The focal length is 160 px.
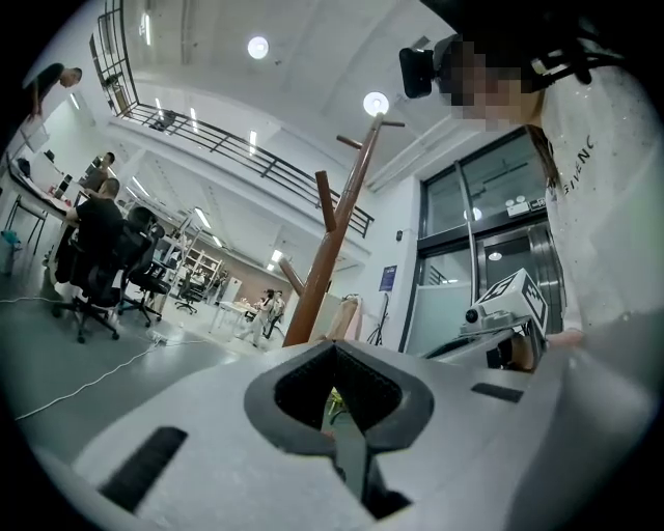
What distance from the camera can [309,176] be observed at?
3.35m

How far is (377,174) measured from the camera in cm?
390.6

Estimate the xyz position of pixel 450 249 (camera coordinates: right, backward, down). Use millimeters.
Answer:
(1892, -2169, -234)

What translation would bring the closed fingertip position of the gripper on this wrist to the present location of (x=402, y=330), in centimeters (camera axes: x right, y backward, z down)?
(103.7, -205.0, 95.6)

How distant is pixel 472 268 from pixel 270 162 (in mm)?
4179

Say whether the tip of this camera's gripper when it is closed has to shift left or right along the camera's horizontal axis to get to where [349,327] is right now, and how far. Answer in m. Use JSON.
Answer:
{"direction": "right", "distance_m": 0.207}

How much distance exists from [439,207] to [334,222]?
3488mm

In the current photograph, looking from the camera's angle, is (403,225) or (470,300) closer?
(470,300)

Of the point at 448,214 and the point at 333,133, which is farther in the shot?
the point at 333,133

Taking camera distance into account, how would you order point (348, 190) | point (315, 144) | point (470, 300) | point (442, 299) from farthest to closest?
point (315, 144) → point (442, 299) → point (470, 300) → point (348, 190)

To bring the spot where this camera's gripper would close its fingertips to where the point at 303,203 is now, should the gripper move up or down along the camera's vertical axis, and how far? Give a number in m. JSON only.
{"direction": "up", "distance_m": 1.258}

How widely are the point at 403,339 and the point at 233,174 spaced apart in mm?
4019

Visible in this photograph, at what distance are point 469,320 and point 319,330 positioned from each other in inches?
129.32

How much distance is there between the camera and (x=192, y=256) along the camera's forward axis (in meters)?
5.69

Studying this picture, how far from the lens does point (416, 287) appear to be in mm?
2413

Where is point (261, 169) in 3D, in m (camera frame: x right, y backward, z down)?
(-1.539, -2.924, -2.051)

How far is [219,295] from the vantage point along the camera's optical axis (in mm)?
5840

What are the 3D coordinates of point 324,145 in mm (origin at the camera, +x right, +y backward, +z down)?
(-244, -3721, -3275)

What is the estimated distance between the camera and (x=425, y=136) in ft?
8.37

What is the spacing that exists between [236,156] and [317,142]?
2.21m

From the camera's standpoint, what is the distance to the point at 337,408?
1351mm

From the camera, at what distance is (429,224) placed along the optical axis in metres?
2.86

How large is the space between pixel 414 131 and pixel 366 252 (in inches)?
122.66

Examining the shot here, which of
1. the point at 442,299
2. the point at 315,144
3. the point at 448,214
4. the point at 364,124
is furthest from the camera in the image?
the point at 315,144

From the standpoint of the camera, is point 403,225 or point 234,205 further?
point 234,205

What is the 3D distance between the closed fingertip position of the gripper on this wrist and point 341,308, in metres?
2.36

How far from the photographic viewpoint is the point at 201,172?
7.001 feet
